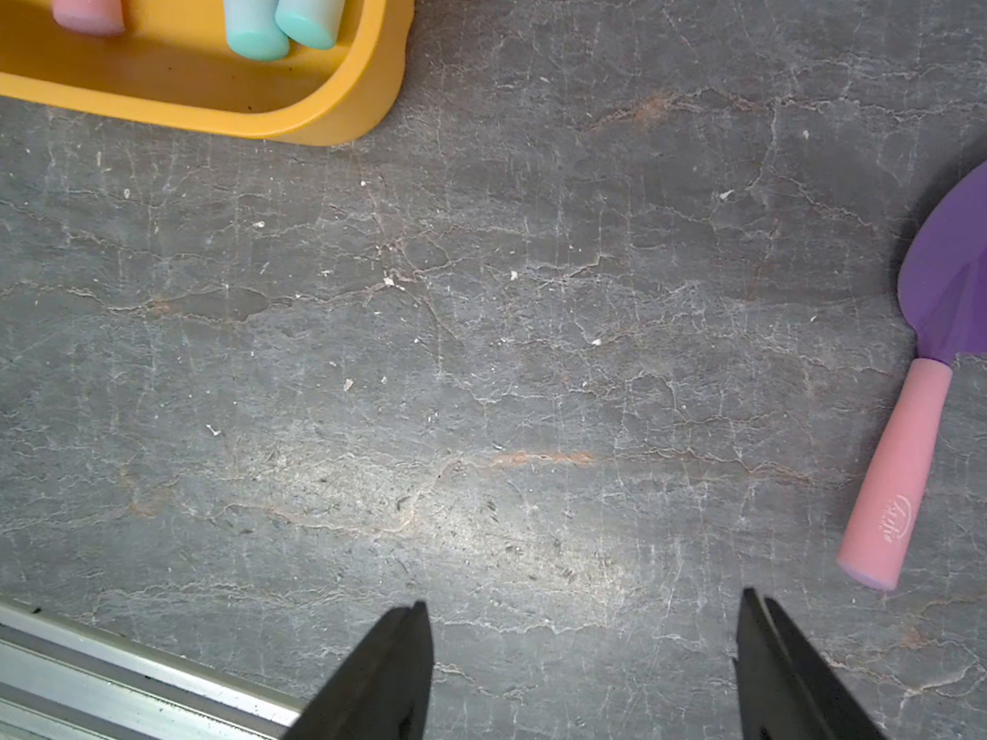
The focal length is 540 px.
Operator: To approach the purple-bladed shovel from its side facing toward the gripper, should you come in from the right or left, in the camera's view?
Robot: left
Operator: After a horizontal flip of this photo, the purple-bladed shovel would be on which side of the gripper: right or left?
Robot: left
